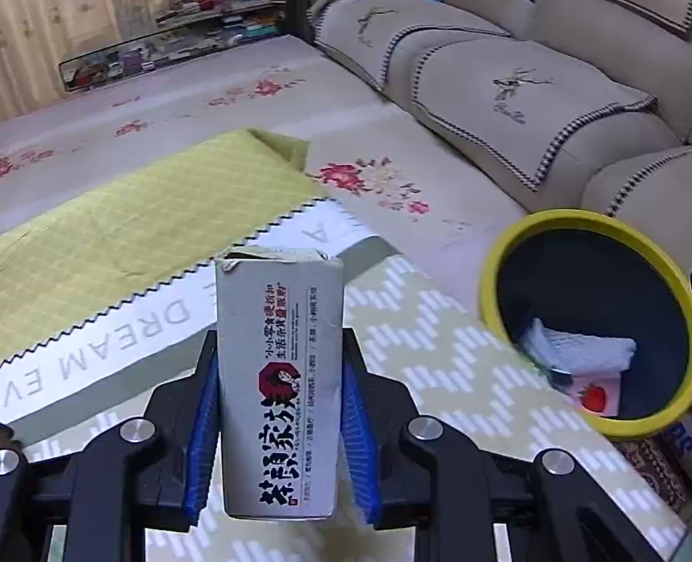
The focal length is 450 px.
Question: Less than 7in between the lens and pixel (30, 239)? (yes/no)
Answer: no

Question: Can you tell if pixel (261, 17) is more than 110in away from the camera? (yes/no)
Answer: no

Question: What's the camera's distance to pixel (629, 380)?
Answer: Pixel (629, 380) appears at a camera distance of 15.3in.

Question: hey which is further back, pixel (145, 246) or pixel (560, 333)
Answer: Out of pixel (145, 246) and pixel (560, 333), the one further from the camera is pixel (560, 333).

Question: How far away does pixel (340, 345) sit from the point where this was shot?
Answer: In this image, the depth of pixel (340, 345) is roughly 3.9in.

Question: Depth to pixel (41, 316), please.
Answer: Pixel (41, 316) has a depth from the camera of 10.2in.

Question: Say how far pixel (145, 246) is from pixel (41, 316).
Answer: A straight line from pixel (145, 246) to pixel (41, 316) would be 3.7in long.

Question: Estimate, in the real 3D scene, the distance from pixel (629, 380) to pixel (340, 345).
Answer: Taking depth into account, pixel (629, 380) and pixel (340, 345) are 16.8in apart.

